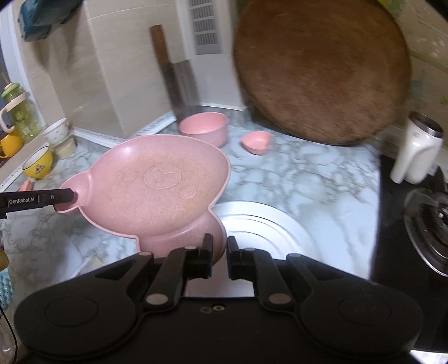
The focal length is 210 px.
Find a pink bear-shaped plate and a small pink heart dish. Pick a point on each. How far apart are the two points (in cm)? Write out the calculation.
Pink bear-shaped plate: pixel (157, 185), depth ≈ 23.3 cm
Small pink heart dish: pixel (256, 141), depth ≈ 46.1 cm
Gap in the image plane ≈ 18.8 cm
Depth gap = 46.1 - 23.3 = 22.8 cm
Straight-line distance = √(gap in the image plane² + depth gap²) = √(18.8² + 22.8²) = 29.6 cm
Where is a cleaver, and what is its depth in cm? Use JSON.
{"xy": [179, 81], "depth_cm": 46.2}
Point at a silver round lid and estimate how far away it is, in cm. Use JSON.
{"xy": [260, 227], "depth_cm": 28.3}
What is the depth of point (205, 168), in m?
0.228
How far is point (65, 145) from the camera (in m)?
0.583
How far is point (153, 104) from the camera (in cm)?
44.9
